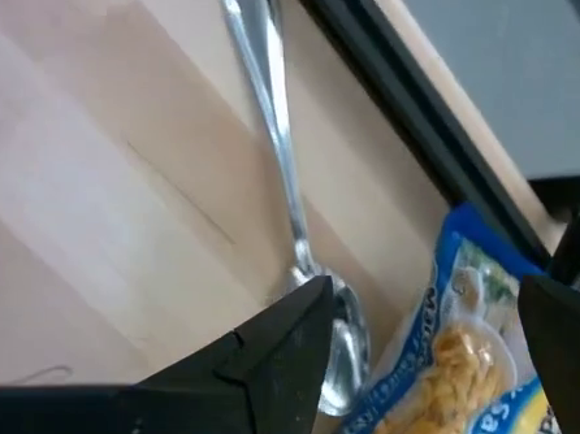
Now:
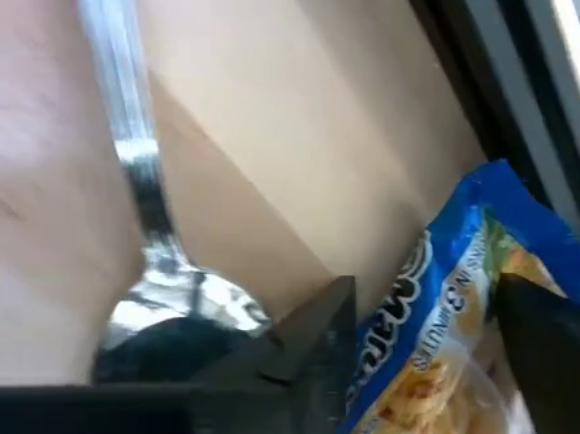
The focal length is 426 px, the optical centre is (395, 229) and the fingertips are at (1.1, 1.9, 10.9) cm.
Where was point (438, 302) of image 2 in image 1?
[447, 292]
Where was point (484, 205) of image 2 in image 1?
[461, 231]
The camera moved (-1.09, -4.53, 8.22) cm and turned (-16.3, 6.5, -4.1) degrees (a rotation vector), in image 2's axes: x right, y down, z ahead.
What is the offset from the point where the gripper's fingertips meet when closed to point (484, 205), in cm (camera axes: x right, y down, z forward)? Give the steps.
Same point in image 1: (461, 231)
Lens distortion: small
Corrected for the turn = (461, 231) rotated by (16.3, -6.5, 4.1) degrees = (418, 110)
Parallax in y = 110 - 205 = -95 px
Pixels from centre = 110 - 229 = -119 px
Depth = (focal length · move down - pixels from centre · move ahead) / parallax = (426 · (-4.53) - (-119) · 8.22) / (-95) = (-1929.78 - (-978.18)) / (-95) = -951.6 / (-95) = 10.0 cm
Right of the camera = (x - centre x) · depth / focal length = (484 - 395) · 10.0 / 426 = 2.1 cm
Down from the camera = (y - centre y) · depth / focal length = (205 - 229) · 10.0 / 426 = -0.6 cm
Offset = (right, down, depth) - fingertips = (2.1, -0.6, 10.0) - (1.1, 1.9, 10.9) = (1.0, -2.5, -0.9) cm
Between the fingers? no
